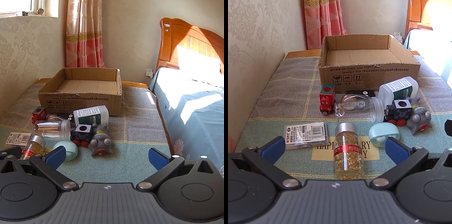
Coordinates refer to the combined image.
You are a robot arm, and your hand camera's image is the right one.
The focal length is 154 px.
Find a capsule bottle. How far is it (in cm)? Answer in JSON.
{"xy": [348, 152], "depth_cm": 22.2}
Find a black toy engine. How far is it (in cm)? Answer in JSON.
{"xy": [398, 112], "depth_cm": 27.5}
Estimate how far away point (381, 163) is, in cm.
24.4
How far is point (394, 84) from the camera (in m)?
0.30
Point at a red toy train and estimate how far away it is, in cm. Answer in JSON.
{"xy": [326, 100], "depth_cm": 31.1}
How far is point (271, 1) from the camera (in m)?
0.43
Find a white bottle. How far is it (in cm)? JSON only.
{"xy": [399, 89], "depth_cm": 29.4}
